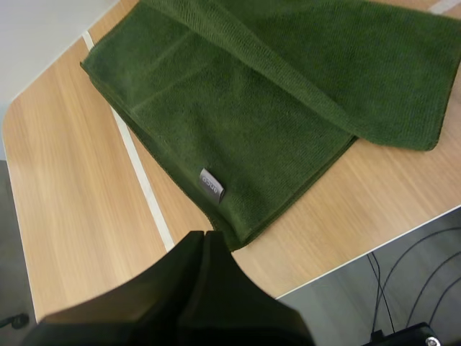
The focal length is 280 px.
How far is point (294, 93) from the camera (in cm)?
26.9
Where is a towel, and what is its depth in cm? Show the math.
Position in the image: (252, 108)
Opposite edges: (128, 125), (441, 125)
Apparent span = 441 − 128 = 313 px
Actual span ≈ 33.2 cm
Distance = focal length × actual span ÷ apparent span = 280 × 33.2 ÷ 313 = 29.7 cm
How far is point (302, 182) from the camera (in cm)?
25.9
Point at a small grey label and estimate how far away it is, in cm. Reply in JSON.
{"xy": [212, 185], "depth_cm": 28.5}
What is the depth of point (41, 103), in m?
0.46
